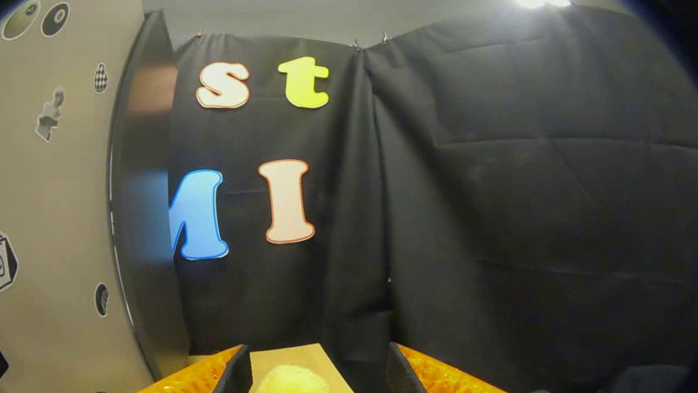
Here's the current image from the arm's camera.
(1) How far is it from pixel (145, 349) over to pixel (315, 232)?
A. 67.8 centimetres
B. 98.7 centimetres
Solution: A.
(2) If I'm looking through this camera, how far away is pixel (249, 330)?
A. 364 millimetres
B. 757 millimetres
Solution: B.
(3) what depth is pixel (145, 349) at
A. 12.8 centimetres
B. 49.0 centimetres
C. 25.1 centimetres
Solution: C.
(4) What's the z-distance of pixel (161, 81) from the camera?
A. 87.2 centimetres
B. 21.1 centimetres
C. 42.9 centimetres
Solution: C.
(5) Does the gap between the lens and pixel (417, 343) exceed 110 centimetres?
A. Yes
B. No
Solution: B.
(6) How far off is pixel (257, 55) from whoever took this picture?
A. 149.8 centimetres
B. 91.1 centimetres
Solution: B.
